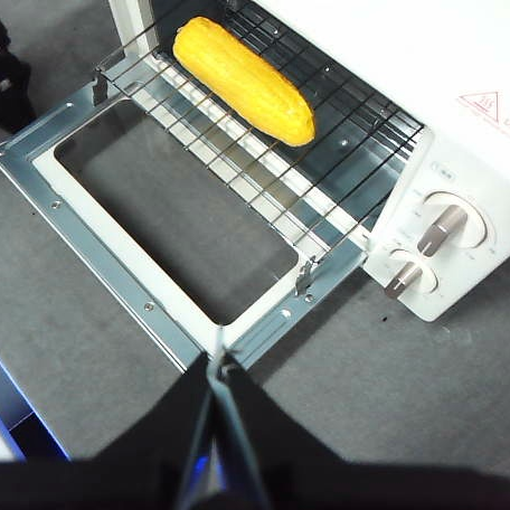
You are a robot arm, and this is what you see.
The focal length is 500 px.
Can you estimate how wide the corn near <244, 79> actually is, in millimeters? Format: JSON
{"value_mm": 42}

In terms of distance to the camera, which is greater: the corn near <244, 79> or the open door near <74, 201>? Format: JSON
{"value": "open door"}

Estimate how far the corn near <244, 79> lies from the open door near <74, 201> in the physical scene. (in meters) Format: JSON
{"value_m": 0.170}

